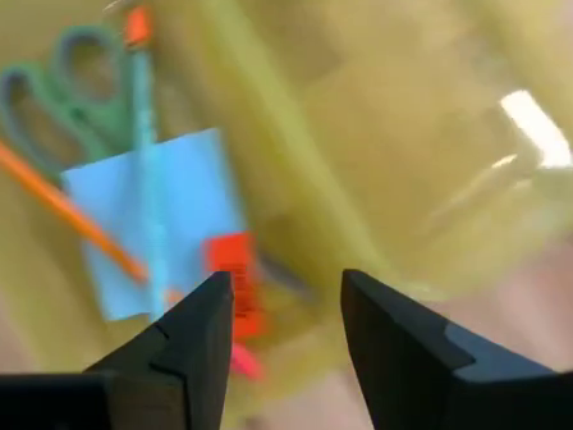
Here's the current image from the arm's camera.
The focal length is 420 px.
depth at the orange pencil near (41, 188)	19.4 centimeters.
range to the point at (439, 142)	22.0 centimeters.
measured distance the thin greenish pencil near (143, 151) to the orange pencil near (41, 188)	5.5 centimeters.
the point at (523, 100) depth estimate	22.4 centimeters.
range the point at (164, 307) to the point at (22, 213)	9.3 centimeters.
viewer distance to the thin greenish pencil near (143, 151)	19.3 centimeters.
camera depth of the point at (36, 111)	20.7 centimeters.
